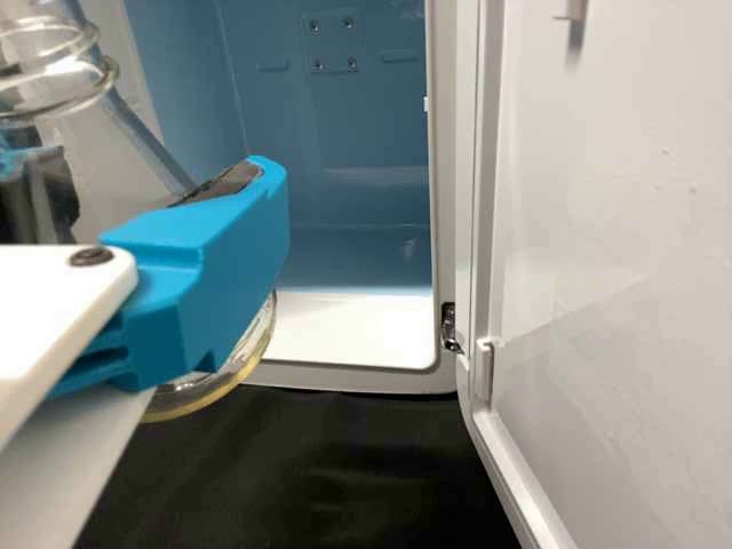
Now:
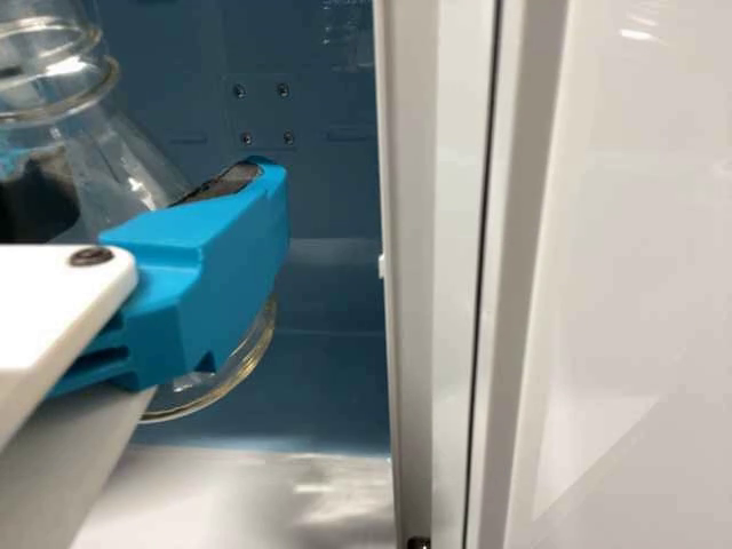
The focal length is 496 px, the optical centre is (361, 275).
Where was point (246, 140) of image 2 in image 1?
[319, 65]
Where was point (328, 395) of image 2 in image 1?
[384, 265]
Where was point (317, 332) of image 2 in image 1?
[373, 228]
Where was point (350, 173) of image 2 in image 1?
[401, 90]
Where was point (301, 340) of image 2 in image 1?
[360, 234]
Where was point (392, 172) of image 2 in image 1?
[436, 38]
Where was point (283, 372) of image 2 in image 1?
[348, 253]
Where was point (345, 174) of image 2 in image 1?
[397, 91]
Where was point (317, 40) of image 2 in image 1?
out of view
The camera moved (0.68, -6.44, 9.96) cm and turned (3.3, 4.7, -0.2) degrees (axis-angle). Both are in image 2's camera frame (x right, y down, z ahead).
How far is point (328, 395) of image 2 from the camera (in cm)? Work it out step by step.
In image 1: (384, 265)
Lens distortion: small
Without the rotation = (384, 265) rotated by (-3.3, -4.7, 0.2) degrees = (343, 294)
Disparity in y = 294 - 395 = -101 px
Pixels from centre = 294 - 275 = 19 px
Depth = (focal length × move down - pixels from centre × move ahead) / disparity = (496 × (-6.44) - 19 × 9.96) / (-101) = (-3194.24 - 189.24) / (-101) = -3383.48 / (-101) = 33.5 cm
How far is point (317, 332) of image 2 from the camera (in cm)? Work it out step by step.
In image 1: (373, 228)
Lens distortion: small
Without the rotation = (373, 228) rotated by (-3.3, -4.7, 0.2) degrees = (332, 257)
Disparity in y = 257 - 332 = -75 px
Pixels from centre = 257 - 275 = -18 px
Depth = (focal length × move down - pixels from centre × move ahead) / disparity = (496 × (-6.44) - (-18) × 9.96) / (-75) = (-3194.24 - (-179.28)) / (-75) = -3014.96 / (-75) = 40.2 cm
